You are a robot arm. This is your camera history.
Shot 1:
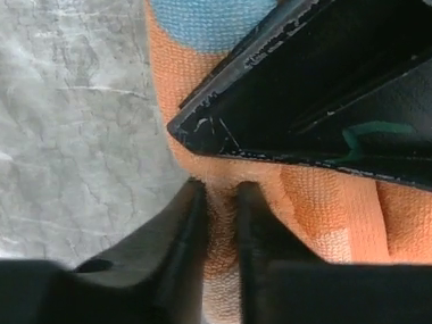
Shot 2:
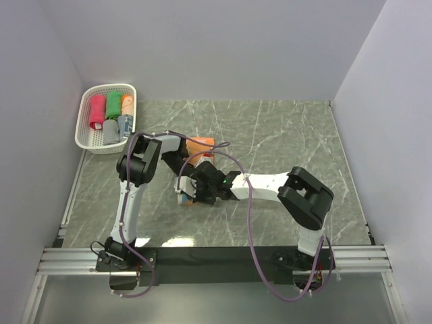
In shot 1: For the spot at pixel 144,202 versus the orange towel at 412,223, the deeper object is the spot at pixel 144,202.
